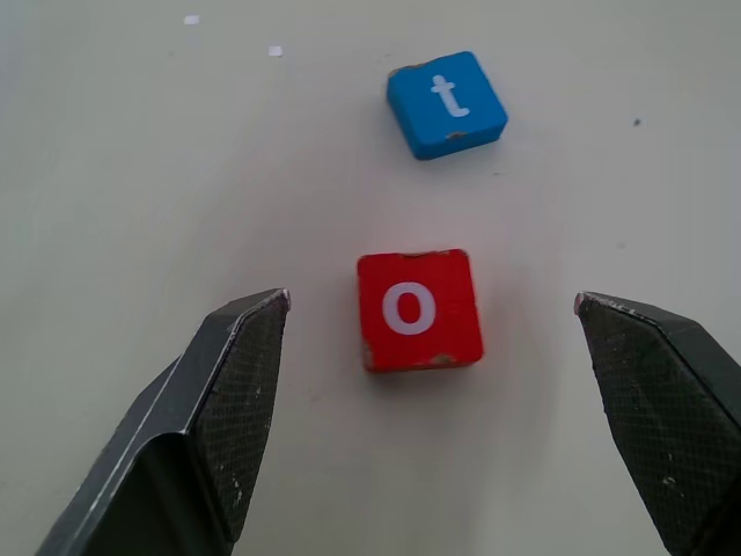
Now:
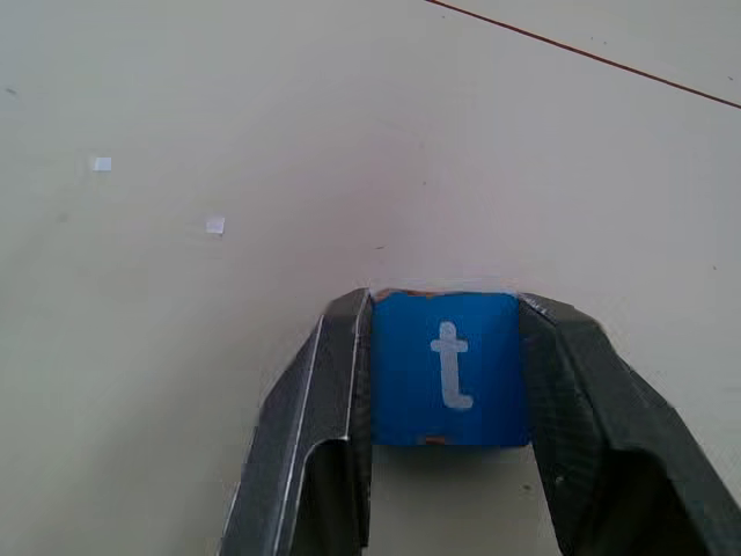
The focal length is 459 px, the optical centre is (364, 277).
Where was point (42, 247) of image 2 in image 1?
[154, 97]
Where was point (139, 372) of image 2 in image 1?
[233, 158]
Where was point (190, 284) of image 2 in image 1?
[256, 109]
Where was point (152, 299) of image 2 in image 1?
[233, 120]
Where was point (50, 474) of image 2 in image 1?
[190, 212]
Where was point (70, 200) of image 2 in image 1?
[166, 69]
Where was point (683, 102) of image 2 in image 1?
out of view
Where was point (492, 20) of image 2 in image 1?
out of view
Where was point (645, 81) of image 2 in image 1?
out of view
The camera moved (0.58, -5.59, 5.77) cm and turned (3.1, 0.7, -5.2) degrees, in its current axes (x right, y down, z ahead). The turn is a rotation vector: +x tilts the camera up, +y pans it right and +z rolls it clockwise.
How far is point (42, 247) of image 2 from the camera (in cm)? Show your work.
Match in image 1: (154, 97)
Lens distortion: small
With the camera's turn undone = (154, 97) rotated by (-3.1, -0.7, 5.2) degrees = (167, 106)
Parallax in y = 106 - 247 = -141 px
Pixels from centre = 106 - 277 = -171 px
Depth = (focal length × move down - pixels from centre × move ahead) / parallax = (459 × (-5.59) - (-171) × 5.77) / (-141) = (-2565.81 - (-986.67)) / (-141) = -1579.14 / (-141) = 11.2 cm
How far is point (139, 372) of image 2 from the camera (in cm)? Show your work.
Match in image 1: (233, 158)
Lens distortion: small
With the camera's turn undone = (233, 158) rotated by (-3.1, -0.7, 5.2) degrees = (239, 172)
Parallax in y = 172 - 372 = -200 px
Pixels from centre = 172 - 277 = -105 px
Depth = (focal length × move down - pixels from centre × move ahead) / parallax = (459 × (-5.59) - (-105) × 5.77) / (-200) = (-2565.81 - (-605.85)) / (-200) = -1959.96 / (-200) = 9.8 cm
